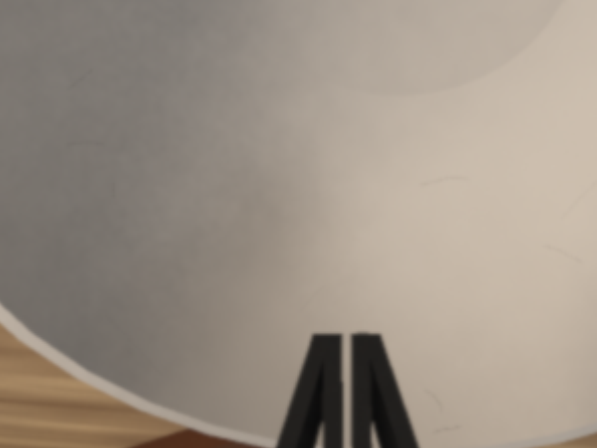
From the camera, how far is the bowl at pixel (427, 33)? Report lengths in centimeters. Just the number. 20.5
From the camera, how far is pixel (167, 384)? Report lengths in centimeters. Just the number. 20.3
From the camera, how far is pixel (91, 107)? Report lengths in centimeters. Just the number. 19.7
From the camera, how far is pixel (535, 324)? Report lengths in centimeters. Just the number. 21.5
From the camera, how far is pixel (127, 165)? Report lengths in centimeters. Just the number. 20.5
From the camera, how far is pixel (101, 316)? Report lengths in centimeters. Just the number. 19.9
